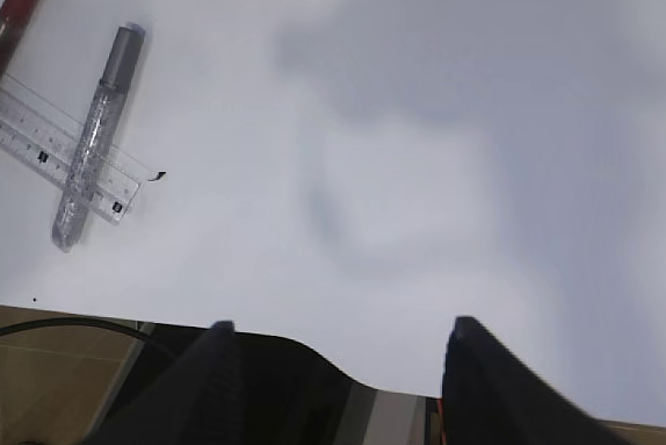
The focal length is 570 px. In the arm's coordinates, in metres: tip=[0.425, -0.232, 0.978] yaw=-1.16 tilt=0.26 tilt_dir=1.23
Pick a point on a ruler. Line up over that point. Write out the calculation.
Ruler: pixel (41, 145)
Spot straight below the gripper: (400, 177)
Error right in the picture ≈ -0.200 m
Error up in the picture ≈ 0.013 m
Picture right, in the arm's axes = (cos(yaw), sin(yaw)) = (cos(-1.16), sin(-1.16)) = (0.399, -0.917)
Picture up, in the arm's axes = (-sin(yaw), cos(yaw)) = (0.917, 0.399)
Move = error right × picture right + error up × picture up = -0.200 × (0.399, -0.917) + 0.013 × (0.917, 0.399) = (-0.068, 0.189) m
Target = tip + move = (0.425, -0.232) + (-0.068, 0.189) = (0.357, -0.043) m
Distance to move = √((-0.068)² + 0.189²) = 0.201 m
Already lined up (within 0.02 m)? 0.201 ≥ 0.02, so no
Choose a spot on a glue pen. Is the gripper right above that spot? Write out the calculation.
Glue pen: pixel (93, 133)
Spot straight below the gripper: (400, 177)
Error right in the picture ≈ -0.167 m
Error up in the picture ≈ 0.020 m
Picture right, in the arm's axes = (cos(yaw), sin(yaw)) = (cos(-1.16), sin(-1.16)) = (0.399, -0.917)
Picture up, in the arm's axes = (-sin(yaw), cos(yaw)) = (0.917, 0.399)
Move = error right × picture right + error up × picture up = -0.167 × (0.399, -0.917) + 0.020 × (0.917, 0.399) = (-0.048, 0.161) m
Target = tip + move = (0.425, -0.232) + (-0.048, 0.161) = (0.377, -0.071) m
Distance to move = √((-0.048)² + 0.161²) = 0.168 m
Lined up (within 0.02 m)? 0.168 ≥ 0.02, so no
